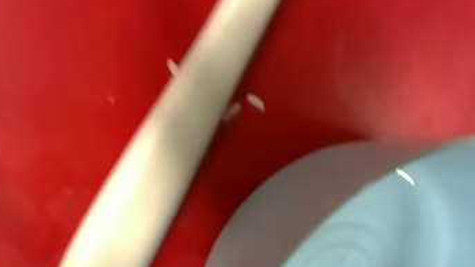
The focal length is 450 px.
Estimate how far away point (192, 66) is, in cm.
10.6
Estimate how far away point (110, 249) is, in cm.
11.8
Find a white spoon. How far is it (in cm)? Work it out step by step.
Position in the image: (124, 226)
Edge pixels: (153, 107), (209, 137)
Span in pixels = sqrt((209 - 153)**2 + (137 - 107)**2) = 64 px
True span ~ 1.6 cm
Depth = focal length * true span / span in pixels = 450 * 1.6 / 64 = 11.2 cm
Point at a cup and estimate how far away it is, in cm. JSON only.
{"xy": [417, 253], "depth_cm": 15.7}
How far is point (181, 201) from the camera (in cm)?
12.4
